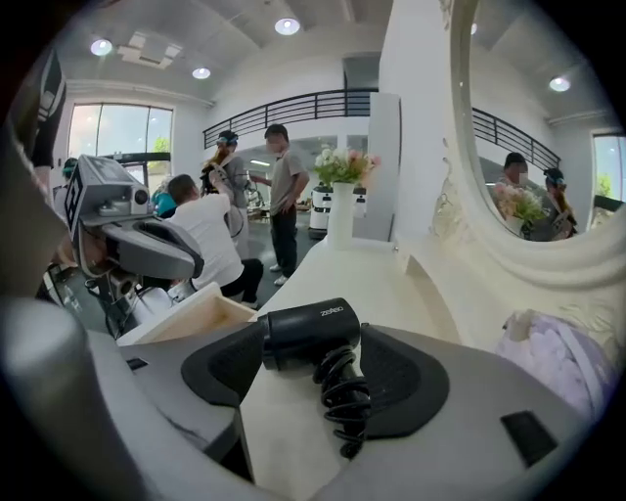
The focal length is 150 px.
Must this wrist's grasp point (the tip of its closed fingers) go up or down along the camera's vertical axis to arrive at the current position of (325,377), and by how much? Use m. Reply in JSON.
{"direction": "down", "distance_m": 0.059}

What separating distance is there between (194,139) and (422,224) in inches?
237.12

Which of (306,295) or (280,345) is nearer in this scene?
(280,345)

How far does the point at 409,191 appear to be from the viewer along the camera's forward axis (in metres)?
0.78

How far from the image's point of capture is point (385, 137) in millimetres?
966

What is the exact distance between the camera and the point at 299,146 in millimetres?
3493

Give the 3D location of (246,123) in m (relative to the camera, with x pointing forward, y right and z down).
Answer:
(3.390, -1.993, -3.781)

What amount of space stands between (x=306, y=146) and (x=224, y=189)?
327.8 cm

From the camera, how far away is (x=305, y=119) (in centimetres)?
293.7

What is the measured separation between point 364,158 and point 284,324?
1.494 ft

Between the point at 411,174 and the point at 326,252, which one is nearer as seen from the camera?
the point at 326,252

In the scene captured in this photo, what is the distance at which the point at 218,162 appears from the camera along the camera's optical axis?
114.6 centimetres

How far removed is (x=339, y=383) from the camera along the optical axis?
0.10 metres

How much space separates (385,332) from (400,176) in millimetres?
1318

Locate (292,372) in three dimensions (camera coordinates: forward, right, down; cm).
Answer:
(14.9, -2.5, 15.0)

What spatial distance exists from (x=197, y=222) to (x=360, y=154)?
35.02 inches

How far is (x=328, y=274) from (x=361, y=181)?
29.8 cm

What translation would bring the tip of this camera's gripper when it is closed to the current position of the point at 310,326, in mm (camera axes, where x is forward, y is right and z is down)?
(44, 4, 31)

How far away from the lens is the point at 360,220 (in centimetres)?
128.7

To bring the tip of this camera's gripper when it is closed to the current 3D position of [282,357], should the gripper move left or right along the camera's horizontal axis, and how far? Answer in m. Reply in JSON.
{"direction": "left", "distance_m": 0.026}

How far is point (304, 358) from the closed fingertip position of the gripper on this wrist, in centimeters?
7.0

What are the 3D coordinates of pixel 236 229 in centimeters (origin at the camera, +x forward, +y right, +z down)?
(136.2, -77.0, -20.2)

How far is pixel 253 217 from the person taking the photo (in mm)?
4001

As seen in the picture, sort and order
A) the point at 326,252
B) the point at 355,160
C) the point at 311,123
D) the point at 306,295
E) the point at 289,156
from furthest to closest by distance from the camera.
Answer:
1. the point at 311,123
2. the point at 289,156
3. the point at 326,252
4. the point at 355,160
5. the point at 306,295

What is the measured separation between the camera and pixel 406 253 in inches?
14.69

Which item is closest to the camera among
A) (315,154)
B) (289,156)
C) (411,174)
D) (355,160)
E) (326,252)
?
(355,160)

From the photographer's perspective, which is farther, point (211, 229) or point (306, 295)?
point (211, 229)
